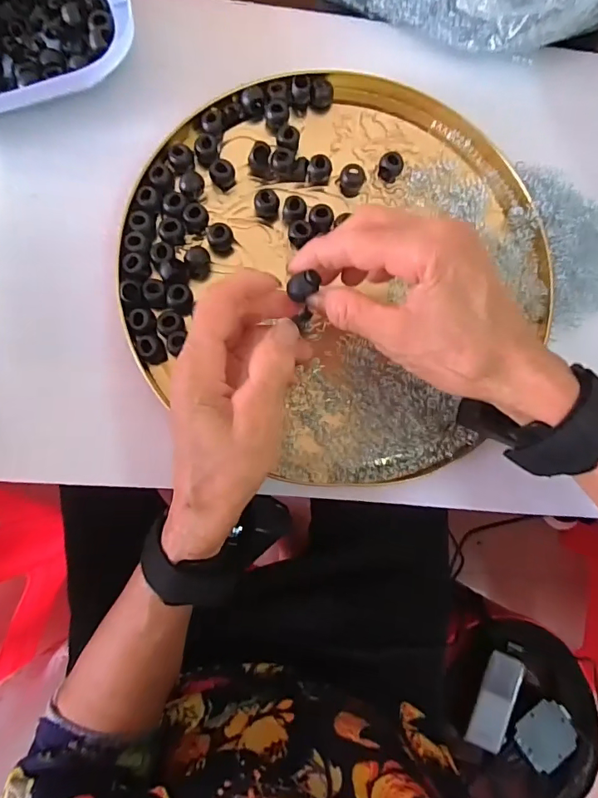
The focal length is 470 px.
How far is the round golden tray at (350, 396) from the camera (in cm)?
32.6
